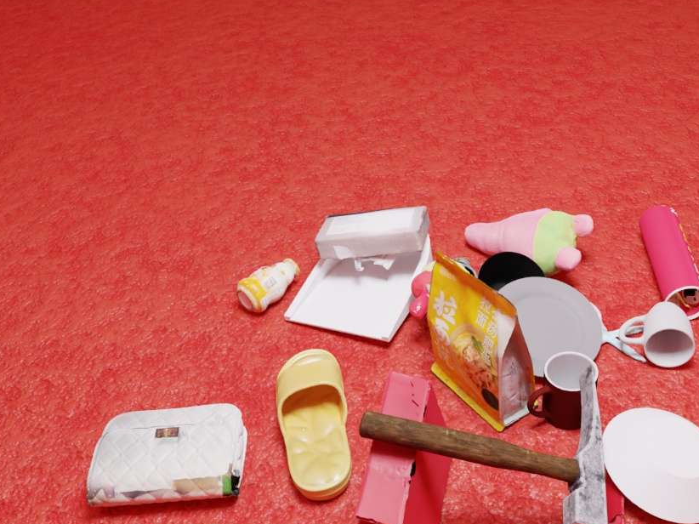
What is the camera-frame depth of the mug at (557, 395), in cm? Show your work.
Opposite edges: (573, 351), (554, 426)
Actual size across the line of sight ≈ 10.6 cm
Apparent size = sqrt((573 - 554)^2 + (426 - 351)^2) = 77 px
Focal length ≈ 780 px
Depth = focal length * actual size / apparent size = 780 * 10.6 / 77 = 107.4 cm
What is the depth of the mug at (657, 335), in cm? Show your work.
Opposite edges: (618, 334), (693, 334)
Actual size across the line of sight ≈ 11.3 cm
Apparent size = 693 - 618 = 75 px
Depth = focal length * actual size / apparent size = 780 * 11.3 / 75 = 117.5 cm
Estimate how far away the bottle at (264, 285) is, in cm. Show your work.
Opposite edges: (239, 303), (298, 265)
Actual size across the line of sight ≈ 11.6 cm
Apparent size = sqrt((298 - 239)^2 + (303 - 265)^2) = 70 px
Depth = focal length * actual size / apparent size = 780 * 11.6 / 70 = 129.3 cm
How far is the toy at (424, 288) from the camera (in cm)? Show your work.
Opposite edges: (409, 312), (469, 262)
Actual size across the line of sight ≈ 12.0 cm
Apparent size = sqrt((469 - 409)^2 + (312 - 262)^2) = 78 px
Depth = focal length * actual size / apparent size = 780 * 12.0 / 78 = 120.0 cm
